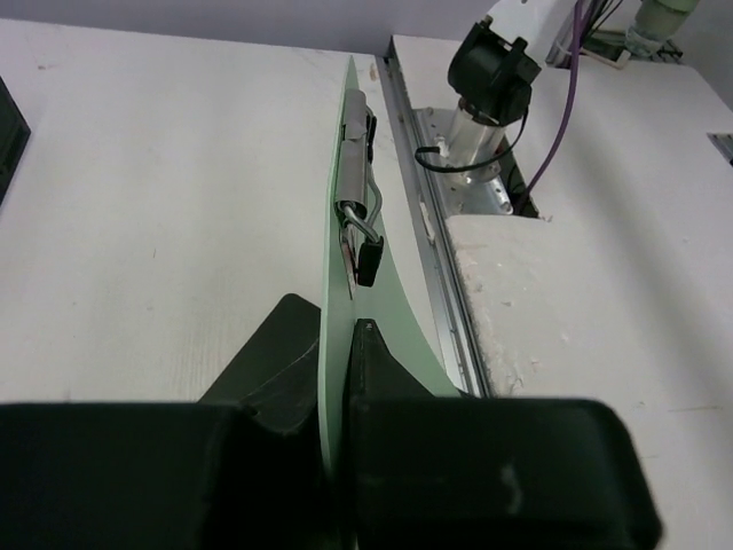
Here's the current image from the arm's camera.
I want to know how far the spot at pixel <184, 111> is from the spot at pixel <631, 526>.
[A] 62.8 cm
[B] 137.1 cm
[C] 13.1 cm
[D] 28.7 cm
A
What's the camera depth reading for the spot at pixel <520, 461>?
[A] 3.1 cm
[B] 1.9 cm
A
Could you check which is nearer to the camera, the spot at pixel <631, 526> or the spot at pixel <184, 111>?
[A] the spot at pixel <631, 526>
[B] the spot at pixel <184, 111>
A
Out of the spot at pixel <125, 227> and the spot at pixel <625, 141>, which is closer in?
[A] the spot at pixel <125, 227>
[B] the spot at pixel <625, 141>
A
